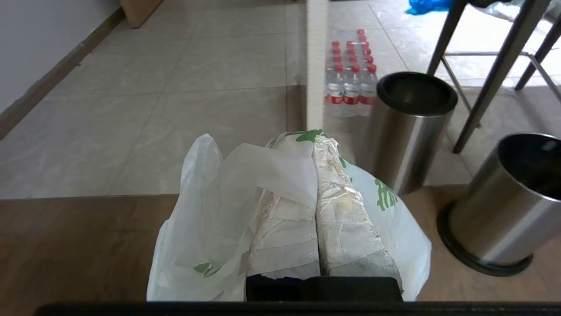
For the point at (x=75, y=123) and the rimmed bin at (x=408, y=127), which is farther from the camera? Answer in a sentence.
The point at (x=75, y=123) is farther.

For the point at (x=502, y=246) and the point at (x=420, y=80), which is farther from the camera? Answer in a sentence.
The point at (x=420, y=80) is farther.

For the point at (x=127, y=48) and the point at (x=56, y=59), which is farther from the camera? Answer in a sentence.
The point at (x=127, y=48) is farther.

